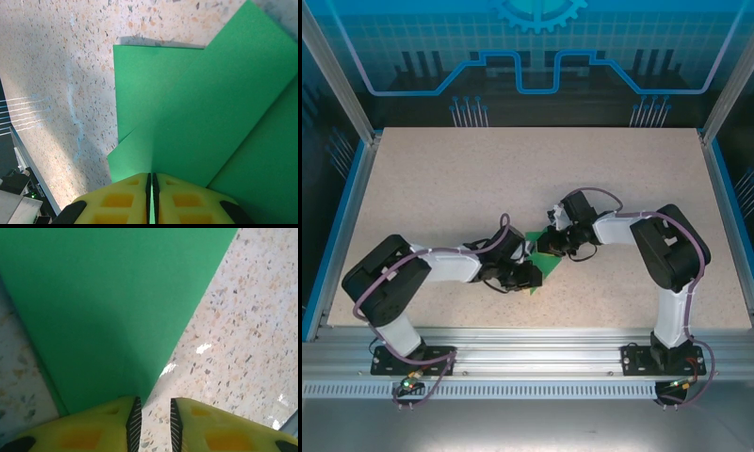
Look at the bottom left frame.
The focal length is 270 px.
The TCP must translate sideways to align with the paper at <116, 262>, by 1.0cm left.
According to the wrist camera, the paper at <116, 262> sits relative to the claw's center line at 5.2cm up.
